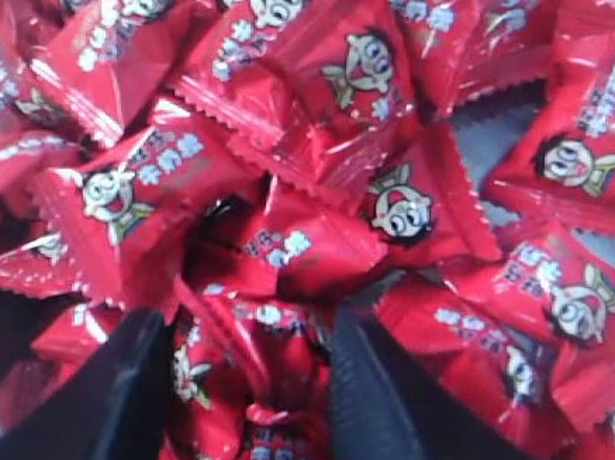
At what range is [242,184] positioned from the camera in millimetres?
142

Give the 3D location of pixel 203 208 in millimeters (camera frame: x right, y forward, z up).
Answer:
(-21, 142, 4)

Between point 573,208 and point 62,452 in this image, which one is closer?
point 62,452

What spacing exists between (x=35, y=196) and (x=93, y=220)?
14 mm

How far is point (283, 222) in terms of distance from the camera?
14.1 centimetres

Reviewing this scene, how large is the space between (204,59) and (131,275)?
1.83 inches

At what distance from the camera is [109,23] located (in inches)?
5.47

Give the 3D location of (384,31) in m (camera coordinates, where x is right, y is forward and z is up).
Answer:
(0.015, 0.129, 0.037)

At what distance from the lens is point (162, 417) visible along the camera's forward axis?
4.43 inches

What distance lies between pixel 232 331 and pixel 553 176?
7.0cm

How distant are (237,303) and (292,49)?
0.167ft

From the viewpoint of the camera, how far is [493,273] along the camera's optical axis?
0.140 metres

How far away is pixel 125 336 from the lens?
102 mm

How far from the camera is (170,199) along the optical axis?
13.6 centimetres

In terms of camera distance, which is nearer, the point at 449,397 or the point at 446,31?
the point at 449,397

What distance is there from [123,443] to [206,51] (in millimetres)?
82

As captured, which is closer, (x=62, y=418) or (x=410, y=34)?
(x=62, y=418)

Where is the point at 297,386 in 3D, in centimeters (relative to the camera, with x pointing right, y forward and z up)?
(-0.2, 13.3, -2.9)

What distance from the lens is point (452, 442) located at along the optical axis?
0.080 meters

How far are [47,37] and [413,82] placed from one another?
0.266ft

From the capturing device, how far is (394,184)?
5.63 inches
